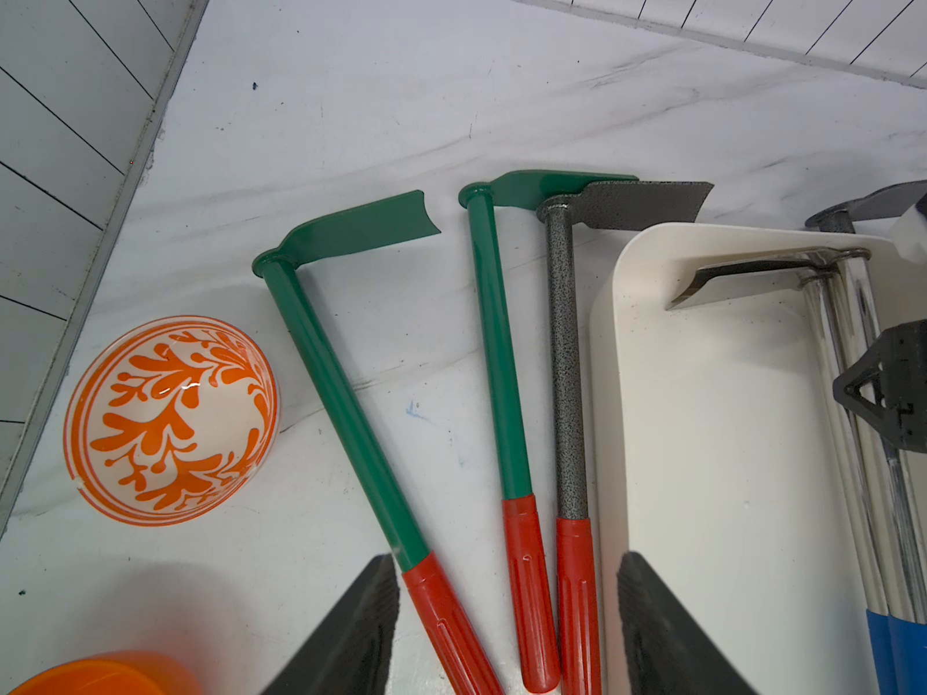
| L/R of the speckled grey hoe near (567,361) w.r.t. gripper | Right |
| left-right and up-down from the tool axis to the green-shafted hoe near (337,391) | 0.10 metres to the left, 0.06 metres down |
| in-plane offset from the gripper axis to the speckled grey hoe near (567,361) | 0.06 metres to the right, 0.05 metres down |
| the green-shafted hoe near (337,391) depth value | 0.27 metres |
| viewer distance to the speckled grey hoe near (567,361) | 0.29 metres |
